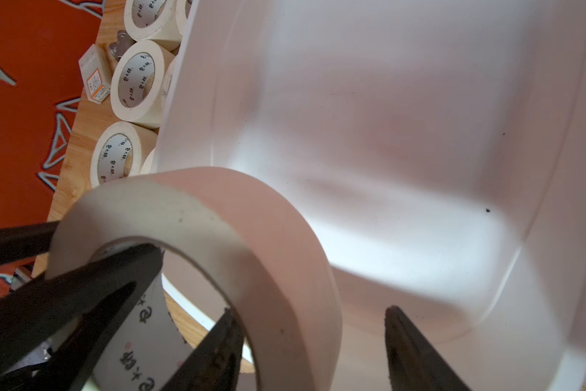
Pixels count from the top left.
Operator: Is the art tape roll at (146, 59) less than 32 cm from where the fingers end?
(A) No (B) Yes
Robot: A
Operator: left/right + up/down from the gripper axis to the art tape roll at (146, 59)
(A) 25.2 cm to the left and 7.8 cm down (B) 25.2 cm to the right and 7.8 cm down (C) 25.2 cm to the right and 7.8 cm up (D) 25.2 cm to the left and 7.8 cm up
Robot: D
